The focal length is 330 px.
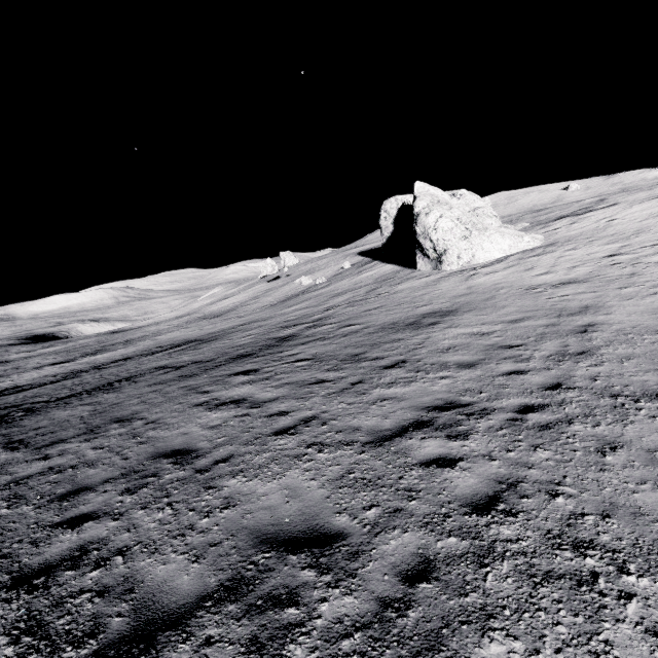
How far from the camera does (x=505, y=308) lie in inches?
535

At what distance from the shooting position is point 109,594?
12.2ft

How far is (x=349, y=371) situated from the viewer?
402 inches

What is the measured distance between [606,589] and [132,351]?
4071cm

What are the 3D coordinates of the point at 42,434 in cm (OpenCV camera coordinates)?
(-885, 326, 1017)

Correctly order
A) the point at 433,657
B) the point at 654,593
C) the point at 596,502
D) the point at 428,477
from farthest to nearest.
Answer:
the point at 428,477, the point at 596,502, the point at 654,593, the point at 433,657

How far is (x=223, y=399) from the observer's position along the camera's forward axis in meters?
9.96

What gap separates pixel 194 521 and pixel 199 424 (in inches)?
154

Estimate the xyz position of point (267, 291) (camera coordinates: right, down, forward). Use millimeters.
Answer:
(-10982, -6737, 59062)

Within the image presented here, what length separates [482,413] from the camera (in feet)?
21.0

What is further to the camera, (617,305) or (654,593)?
(617,305)

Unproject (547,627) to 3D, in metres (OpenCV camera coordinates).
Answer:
(1.82, 2.49, 2.75)

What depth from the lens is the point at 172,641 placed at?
3109mm

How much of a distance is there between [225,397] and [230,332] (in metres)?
18.6

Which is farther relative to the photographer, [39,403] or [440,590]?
[39,403]

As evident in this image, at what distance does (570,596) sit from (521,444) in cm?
256

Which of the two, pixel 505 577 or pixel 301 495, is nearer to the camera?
pixel 505 577

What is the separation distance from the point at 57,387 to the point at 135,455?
18979 millimetres

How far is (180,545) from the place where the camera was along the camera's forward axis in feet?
14.1

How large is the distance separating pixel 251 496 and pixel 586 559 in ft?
13.7

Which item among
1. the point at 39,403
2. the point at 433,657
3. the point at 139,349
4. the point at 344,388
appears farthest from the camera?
the point at 139,349

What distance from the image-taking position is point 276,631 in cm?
304

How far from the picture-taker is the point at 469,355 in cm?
970
